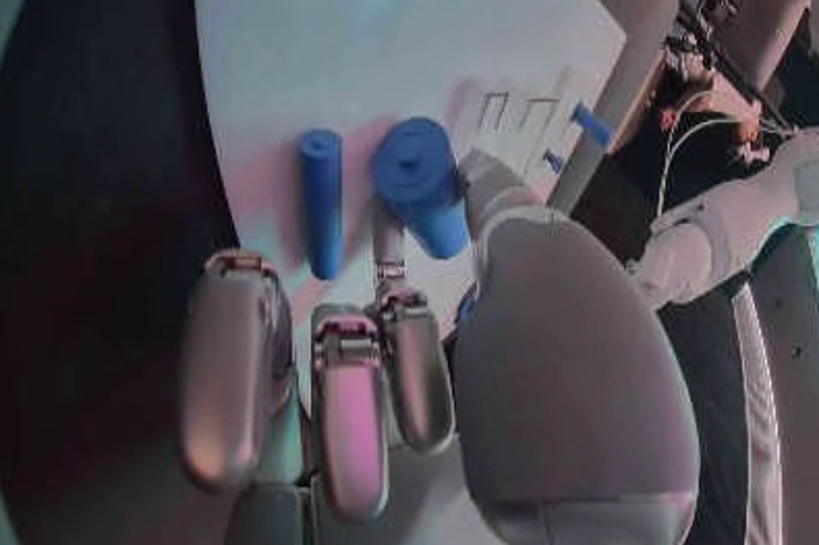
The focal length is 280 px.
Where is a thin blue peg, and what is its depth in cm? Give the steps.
Location: (320, 202)
Endpoints: (319, 129), (323, 278)
Apparent size = √((323 - 319)² + (278 - 129)²) = 149 px
Physical size ≈ 4.8 cm
Depth = focal length × physical size / apparent size = 280 × 4.8 / 149 = 9.0 cm
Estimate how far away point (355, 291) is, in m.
0.159
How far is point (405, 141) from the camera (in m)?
0.113
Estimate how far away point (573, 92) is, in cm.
23.1
